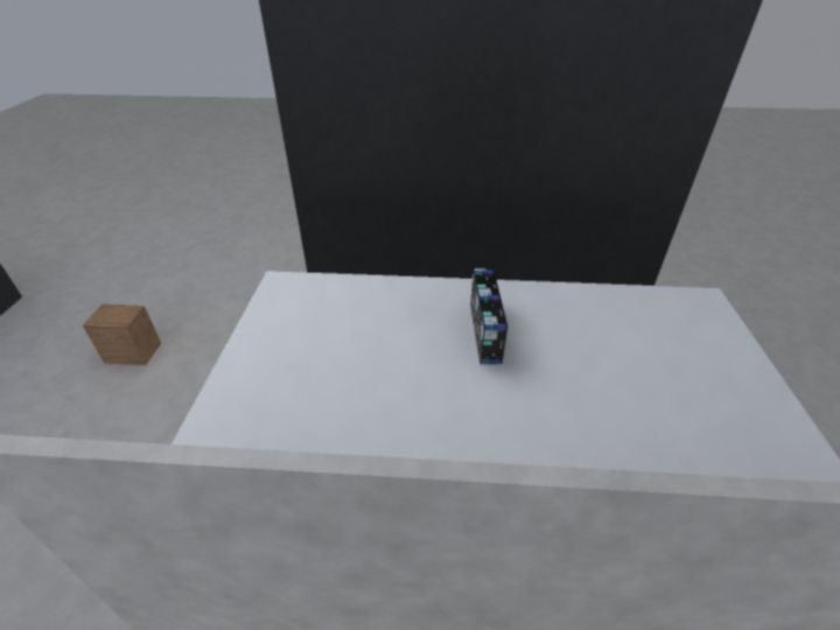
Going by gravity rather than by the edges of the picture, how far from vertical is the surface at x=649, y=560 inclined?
0°.
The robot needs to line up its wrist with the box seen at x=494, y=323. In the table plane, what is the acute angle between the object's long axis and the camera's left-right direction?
89°.
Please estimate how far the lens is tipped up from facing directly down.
51°.
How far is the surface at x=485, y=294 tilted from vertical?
90°.
